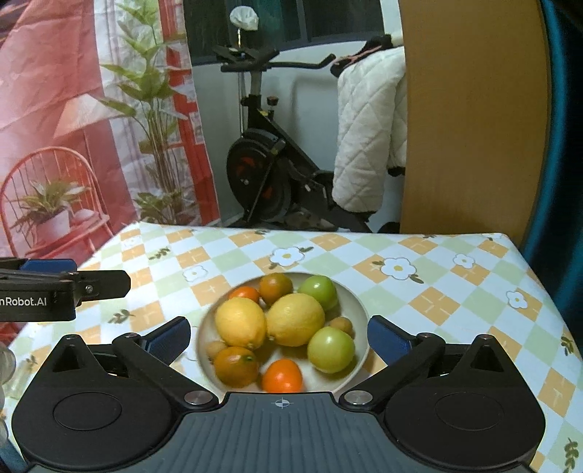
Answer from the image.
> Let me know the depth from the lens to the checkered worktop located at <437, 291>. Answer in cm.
33.4
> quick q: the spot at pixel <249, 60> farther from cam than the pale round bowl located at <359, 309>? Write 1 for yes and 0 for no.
1
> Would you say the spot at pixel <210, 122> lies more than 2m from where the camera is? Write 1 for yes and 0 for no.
0
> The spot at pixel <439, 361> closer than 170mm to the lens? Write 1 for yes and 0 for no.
1
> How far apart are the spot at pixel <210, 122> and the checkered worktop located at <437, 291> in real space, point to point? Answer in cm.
148.8
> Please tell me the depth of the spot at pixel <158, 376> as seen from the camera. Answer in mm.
62
